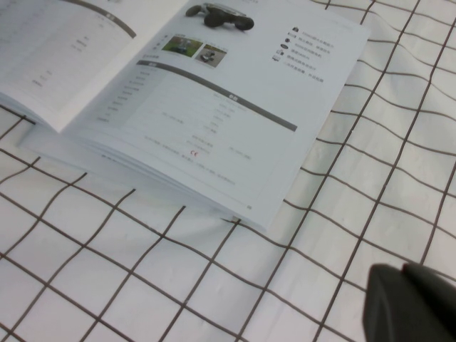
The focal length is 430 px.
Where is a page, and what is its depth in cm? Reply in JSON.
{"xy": [222, 107], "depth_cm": 40.8}
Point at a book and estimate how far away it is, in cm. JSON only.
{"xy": [208, 97], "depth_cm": 41.2}
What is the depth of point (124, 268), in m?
0.335
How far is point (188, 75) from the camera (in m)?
0.426
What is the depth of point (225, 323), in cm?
31.4
